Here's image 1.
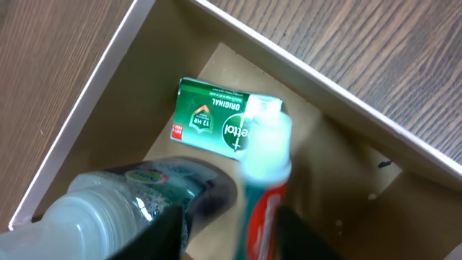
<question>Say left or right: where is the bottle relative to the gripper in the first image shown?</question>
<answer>left</answer>
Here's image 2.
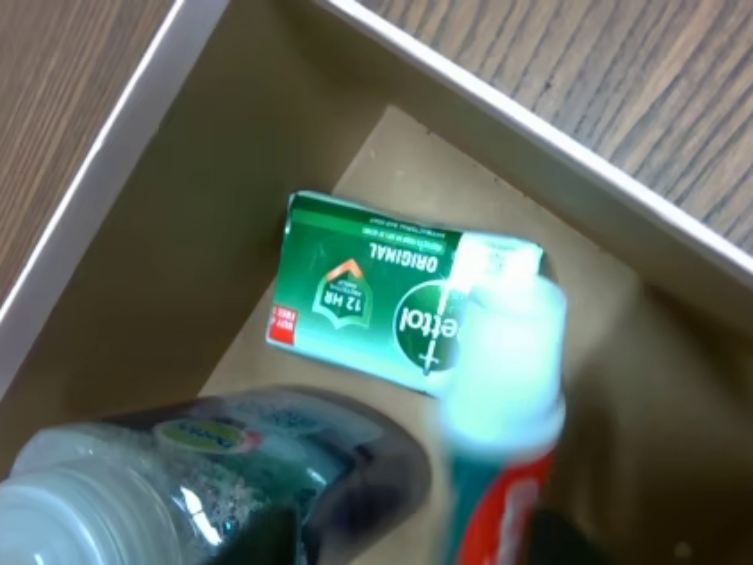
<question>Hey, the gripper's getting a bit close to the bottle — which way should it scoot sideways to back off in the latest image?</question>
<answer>right</answer>
